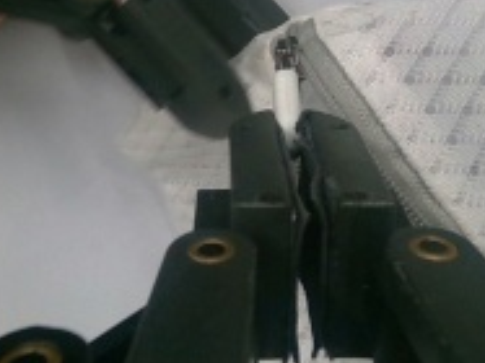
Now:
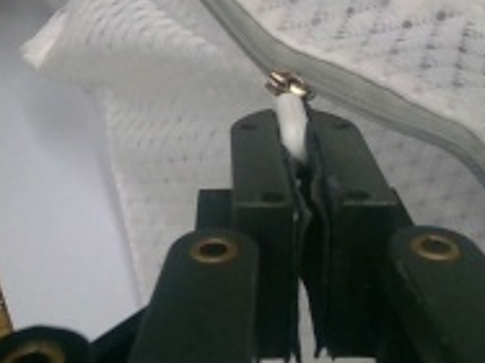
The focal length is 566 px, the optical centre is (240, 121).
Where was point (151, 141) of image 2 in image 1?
hidden
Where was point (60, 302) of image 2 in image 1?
out of view
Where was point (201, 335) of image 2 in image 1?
on the gripper
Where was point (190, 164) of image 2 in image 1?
hidden
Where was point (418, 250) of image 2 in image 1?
on the gripper
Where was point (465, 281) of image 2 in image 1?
on the gripper
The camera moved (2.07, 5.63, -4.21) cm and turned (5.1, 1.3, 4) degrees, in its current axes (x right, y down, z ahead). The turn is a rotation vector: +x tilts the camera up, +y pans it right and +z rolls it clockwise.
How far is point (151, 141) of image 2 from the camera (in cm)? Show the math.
Same point in image 1: hidden, so can't triangulate
Estimated depth: about 19.5 cm
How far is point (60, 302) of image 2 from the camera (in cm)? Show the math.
Same point in image 1: out of view, so can't triangulate
Estimated depth: about 18.3 cm
